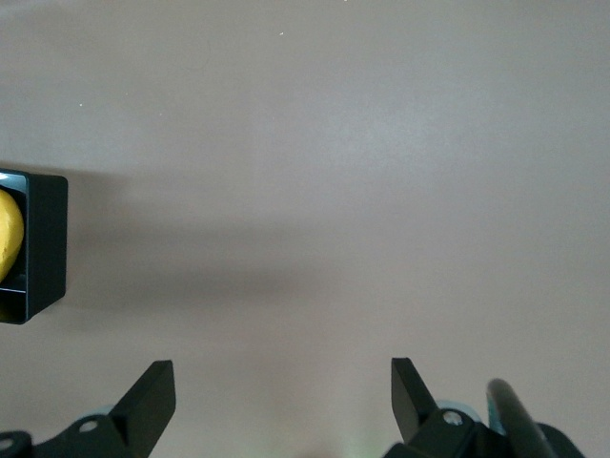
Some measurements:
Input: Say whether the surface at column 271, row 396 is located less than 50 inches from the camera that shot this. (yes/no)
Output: Yes.
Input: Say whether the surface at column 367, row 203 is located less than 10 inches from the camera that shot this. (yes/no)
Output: No.
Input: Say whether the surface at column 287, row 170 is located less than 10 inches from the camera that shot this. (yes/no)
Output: No.
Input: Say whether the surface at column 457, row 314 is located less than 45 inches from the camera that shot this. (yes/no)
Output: Yes.
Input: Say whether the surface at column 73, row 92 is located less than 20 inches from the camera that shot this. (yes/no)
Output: No.
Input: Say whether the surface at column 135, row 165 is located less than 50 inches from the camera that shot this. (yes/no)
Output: Yes.
